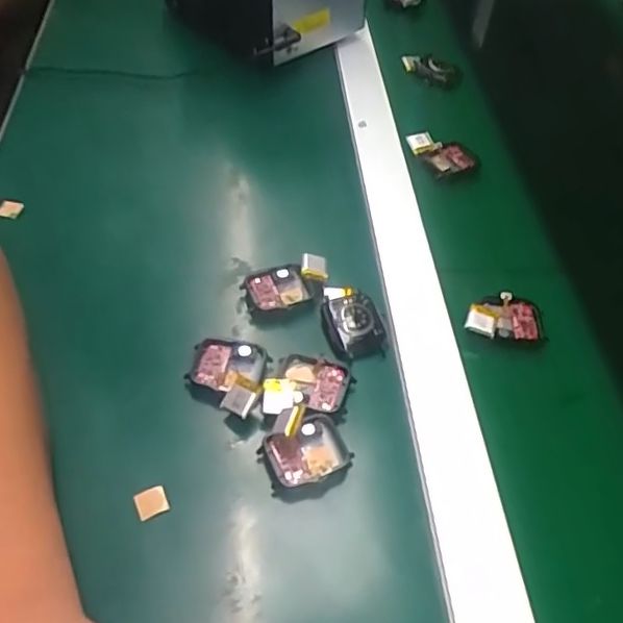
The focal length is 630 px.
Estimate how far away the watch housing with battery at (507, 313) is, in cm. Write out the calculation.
Opposite edges: (465, 320), (542, 327)
Physical size ≈ 5.2 cm
Size in pixels = √((542 − 465)² + (327 − 320)²) = 77 px
Distance = focal length × physical size ÷ size in pixels = 630 × 5.2 ÷ 77 = 42.5 cm
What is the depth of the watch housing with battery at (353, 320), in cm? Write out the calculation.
Opposite edges: (349, 287), (349, 362)
Physical size ≈ 4.8 cm
Size in pixels = 362 − 287 = 75 px
Distance = focal length × physical size ÷ size in pixels = 630 × 4.8 ÷ 75 = 40.3 cm
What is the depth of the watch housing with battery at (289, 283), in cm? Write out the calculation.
Opposite edges: (245, 299), (327, 269)
Physical size ≈ 5.9 cm
Size in pixels = √((327 − 245)² + (299 − 269)²) = 87 px
Distance = focal length × physical size ÷ size in pixels = 630 × 5.9 ÷ 87 = 42.7 cm
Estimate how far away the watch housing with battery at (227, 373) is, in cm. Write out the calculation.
Opposite edges: (192, 361), (262, 386)
Physical size ≈ 4.4 cm
Size in pixels = √((262 − 192)² + (386 − 361)²) = 74 px
Distance = focal length × physical size ÷ size in pixels = 630 × 4.4 ÷ 74 = 37.5 cm
